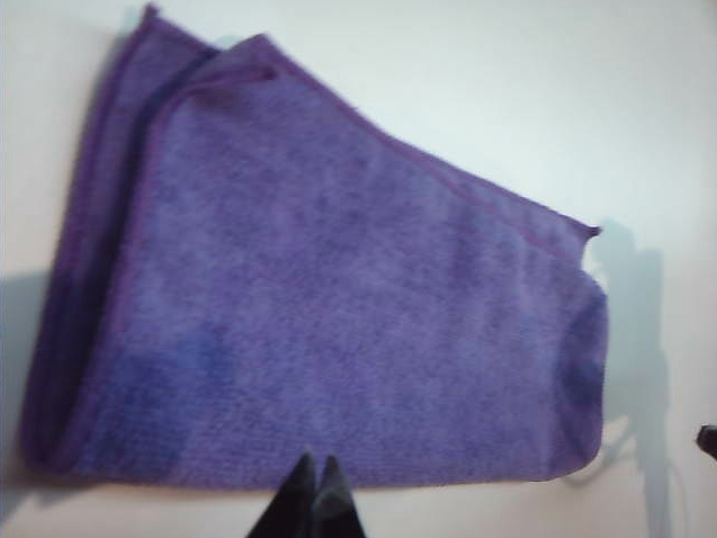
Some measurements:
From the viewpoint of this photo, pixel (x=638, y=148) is 39 cm away.
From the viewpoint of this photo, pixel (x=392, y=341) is 22 cm away.
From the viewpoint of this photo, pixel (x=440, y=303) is 24 cm away.
